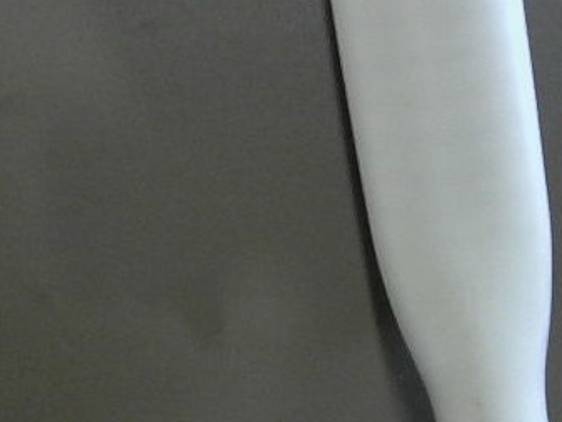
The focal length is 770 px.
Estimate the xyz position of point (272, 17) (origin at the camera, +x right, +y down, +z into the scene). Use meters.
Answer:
(-0.003, -0.055, 0.217)

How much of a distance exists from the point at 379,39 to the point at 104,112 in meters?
0.09

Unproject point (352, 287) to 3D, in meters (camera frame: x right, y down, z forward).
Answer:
(0.021, 0.022, 0.227)

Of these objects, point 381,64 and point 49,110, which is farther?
point 49,110

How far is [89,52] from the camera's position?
8.90 inches

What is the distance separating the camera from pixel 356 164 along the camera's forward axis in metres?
0.22

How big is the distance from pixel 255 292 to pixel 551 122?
0.10 m

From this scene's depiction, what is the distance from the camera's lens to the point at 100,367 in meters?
0.24

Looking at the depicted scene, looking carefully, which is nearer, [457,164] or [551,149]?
[457,164]

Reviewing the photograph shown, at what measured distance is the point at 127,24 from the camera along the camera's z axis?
22.3 cm

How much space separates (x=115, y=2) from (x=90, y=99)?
0.094 feet

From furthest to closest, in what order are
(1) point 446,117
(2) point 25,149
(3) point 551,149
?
(2) point 25,149 > (3) point 551,149 > (1) point 446,117

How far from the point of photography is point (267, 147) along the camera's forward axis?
0.22 metres

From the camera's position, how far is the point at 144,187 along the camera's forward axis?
23.1 cm

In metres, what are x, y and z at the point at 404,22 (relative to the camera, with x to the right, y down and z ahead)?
(0.027, -0.041, 0.164)

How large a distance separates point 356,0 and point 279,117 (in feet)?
0.19

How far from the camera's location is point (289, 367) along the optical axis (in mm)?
234

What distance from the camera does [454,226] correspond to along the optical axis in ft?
0.57

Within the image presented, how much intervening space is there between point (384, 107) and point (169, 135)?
0.08 metres

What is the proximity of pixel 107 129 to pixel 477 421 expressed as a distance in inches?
5.10

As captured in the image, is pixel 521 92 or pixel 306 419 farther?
pixel 306 419

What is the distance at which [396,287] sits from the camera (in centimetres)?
18.7

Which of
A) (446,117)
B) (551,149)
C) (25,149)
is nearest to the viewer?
(446,117)
